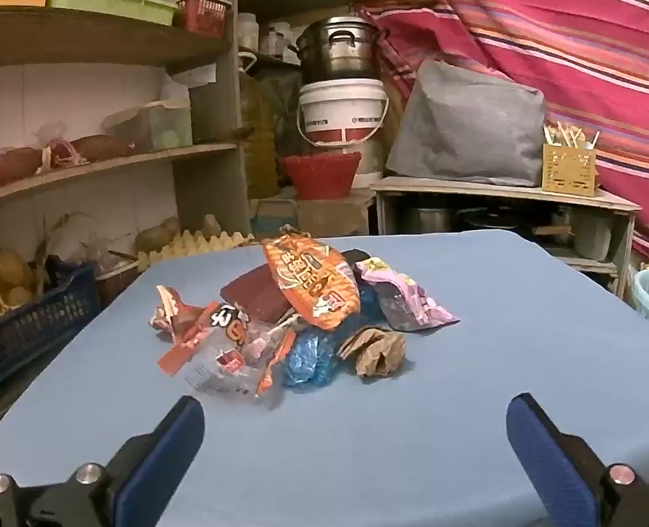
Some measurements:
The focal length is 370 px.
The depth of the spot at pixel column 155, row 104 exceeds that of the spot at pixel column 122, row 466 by 65.7 cm.
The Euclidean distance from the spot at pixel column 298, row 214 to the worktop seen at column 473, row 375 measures 77.4 cm.
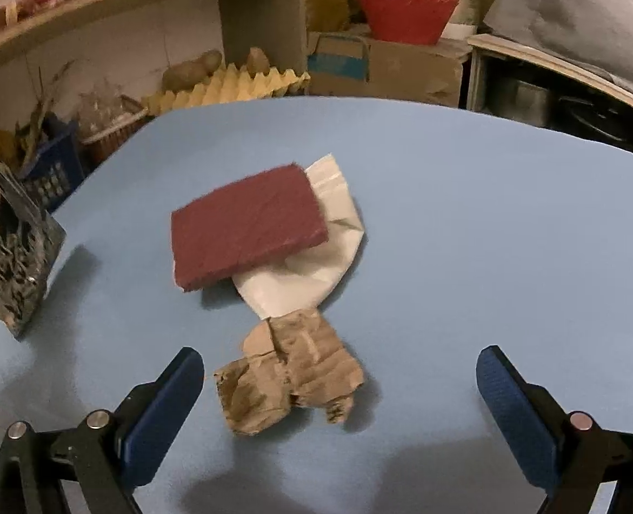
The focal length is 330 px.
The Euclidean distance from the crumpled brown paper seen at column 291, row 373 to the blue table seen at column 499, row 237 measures 17.0 cm.
